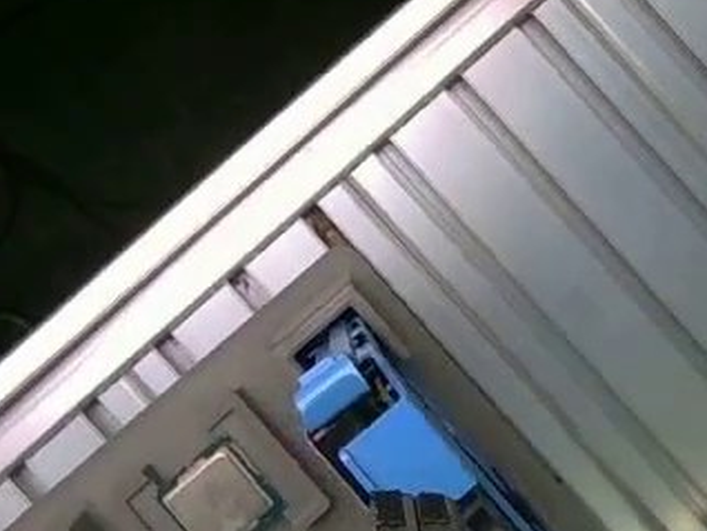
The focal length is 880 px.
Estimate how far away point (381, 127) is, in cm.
36.4
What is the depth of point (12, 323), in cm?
118.9
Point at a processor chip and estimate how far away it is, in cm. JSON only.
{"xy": [216, 501], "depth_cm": 33.6}
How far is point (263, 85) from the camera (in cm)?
120.2
